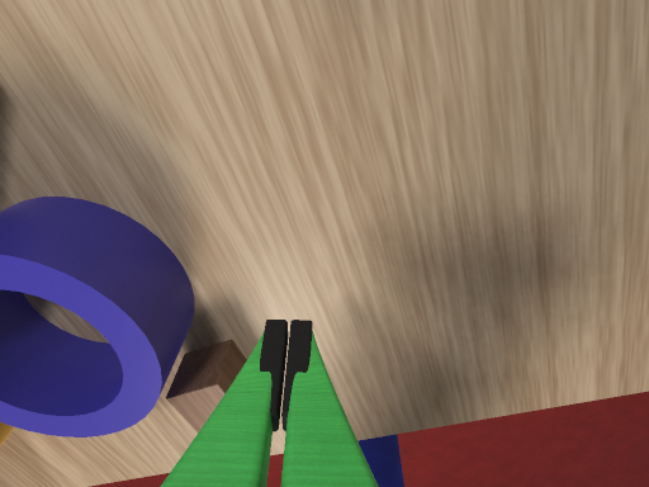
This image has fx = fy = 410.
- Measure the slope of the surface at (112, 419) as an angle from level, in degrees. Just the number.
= 0
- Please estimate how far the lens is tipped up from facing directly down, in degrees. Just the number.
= 31
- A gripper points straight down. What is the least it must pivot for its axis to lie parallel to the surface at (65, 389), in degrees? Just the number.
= 0
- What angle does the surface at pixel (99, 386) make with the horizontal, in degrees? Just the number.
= 90
